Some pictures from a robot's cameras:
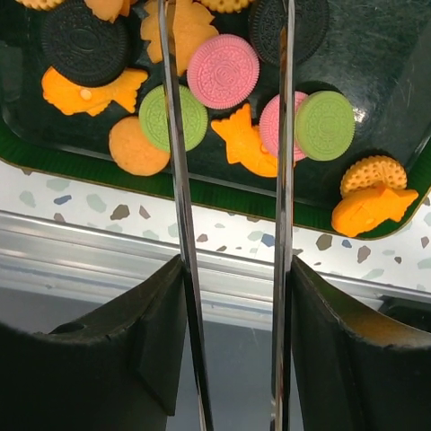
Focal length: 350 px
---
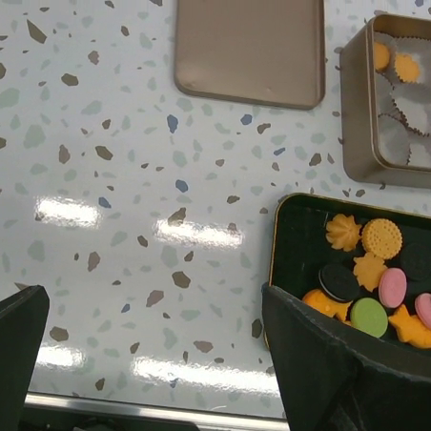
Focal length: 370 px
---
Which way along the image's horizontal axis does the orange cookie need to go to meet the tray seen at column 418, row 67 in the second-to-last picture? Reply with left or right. right
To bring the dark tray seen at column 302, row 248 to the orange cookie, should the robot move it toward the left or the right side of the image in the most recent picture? right
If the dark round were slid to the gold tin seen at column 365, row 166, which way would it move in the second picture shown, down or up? up
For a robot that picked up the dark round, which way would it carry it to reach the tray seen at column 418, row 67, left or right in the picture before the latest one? right
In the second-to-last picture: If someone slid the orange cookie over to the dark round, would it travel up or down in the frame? up
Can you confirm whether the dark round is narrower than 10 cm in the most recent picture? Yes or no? yes
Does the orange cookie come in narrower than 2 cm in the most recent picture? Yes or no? no
